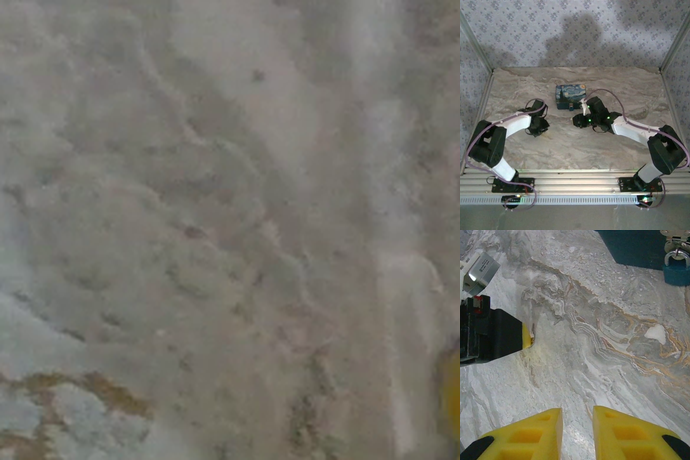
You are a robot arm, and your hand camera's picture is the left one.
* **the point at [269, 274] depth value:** 8.2cm
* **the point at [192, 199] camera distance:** 8.0cm
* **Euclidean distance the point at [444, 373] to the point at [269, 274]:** 1.9cm
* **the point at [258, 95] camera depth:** 7.8cm
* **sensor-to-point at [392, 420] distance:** 8.6cm
